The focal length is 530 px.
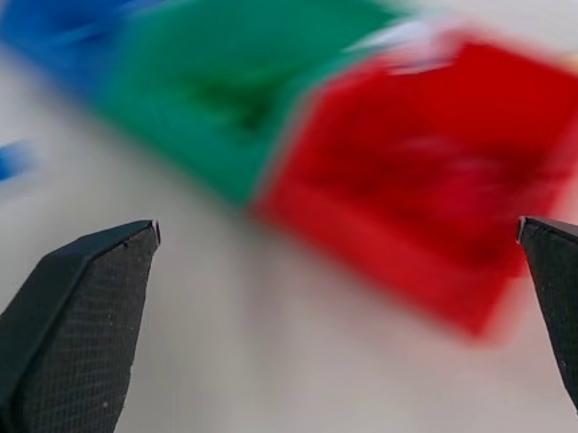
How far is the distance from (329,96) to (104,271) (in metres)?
0.19

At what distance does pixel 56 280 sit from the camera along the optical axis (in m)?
0.07

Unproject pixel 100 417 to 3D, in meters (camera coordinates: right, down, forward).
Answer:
(-0.027, 0.028, 0.077)

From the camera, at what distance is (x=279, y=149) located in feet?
0.82

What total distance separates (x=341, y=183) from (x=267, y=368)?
91mm

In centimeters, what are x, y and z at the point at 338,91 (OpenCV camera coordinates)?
(2.4, -6.1, 25.2)

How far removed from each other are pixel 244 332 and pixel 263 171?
76 mm

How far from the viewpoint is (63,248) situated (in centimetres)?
8.0

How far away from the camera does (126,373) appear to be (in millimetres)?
87

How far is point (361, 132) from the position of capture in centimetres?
26.2

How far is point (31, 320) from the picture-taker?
0.07 metres

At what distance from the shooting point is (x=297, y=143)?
24.8cm

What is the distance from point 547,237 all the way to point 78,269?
7.6 centimetres

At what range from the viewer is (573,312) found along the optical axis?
0.267ft

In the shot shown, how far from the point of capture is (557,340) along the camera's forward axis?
0.09 metres

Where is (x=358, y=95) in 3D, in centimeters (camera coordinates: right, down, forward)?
(3.6, -6.2, 26.7)

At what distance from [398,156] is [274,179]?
6.1 centimetres
